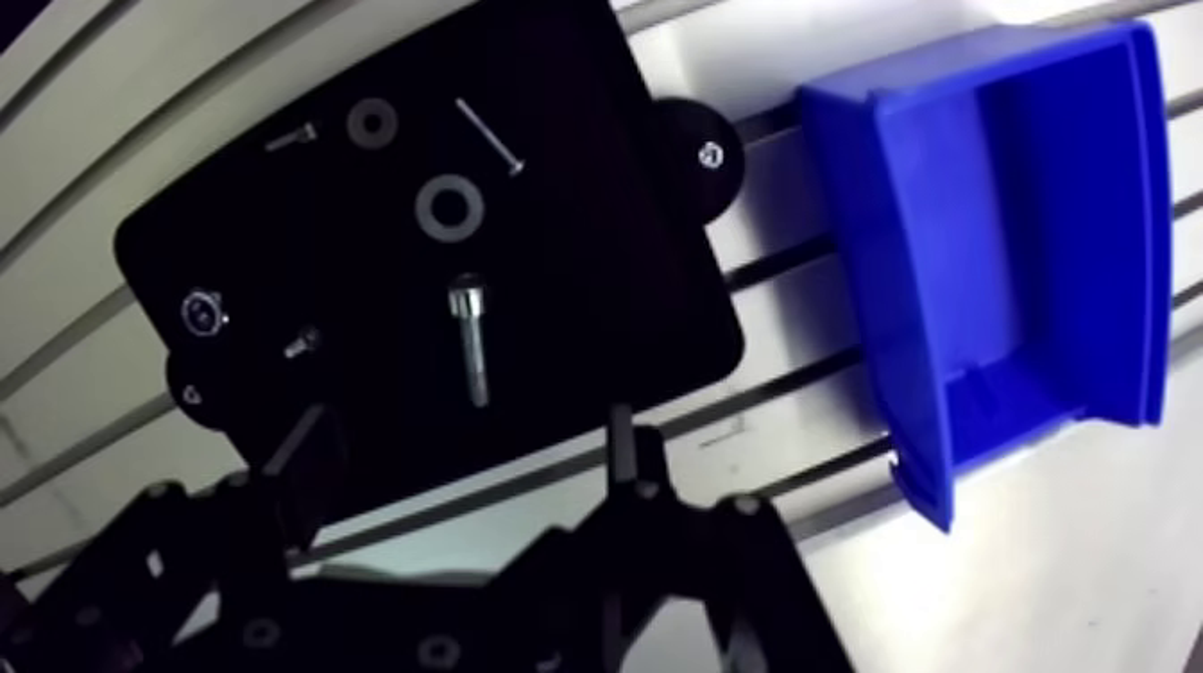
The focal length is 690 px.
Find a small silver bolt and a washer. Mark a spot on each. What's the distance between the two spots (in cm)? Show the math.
Small silver bolt: at (711, 154), depth ~ 21.4 cm
Washer: at (448, 231), depth ~ 22.7 cm
Offset in the image plane ~ 9.0 cm
Depth offset = 22.7 - 21.4 = 1.3 cm
Total distance = sqrt(offset in the image plane**2 + depth offset**2) = sqrt(9.0**2 + 1.3**2) = 9.1 cm
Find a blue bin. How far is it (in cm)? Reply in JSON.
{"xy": [987, 135], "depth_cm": 21.8}
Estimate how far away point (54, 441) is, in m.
0.269
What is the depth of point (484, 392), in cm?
25.0
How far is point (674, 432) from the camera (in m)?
0.280
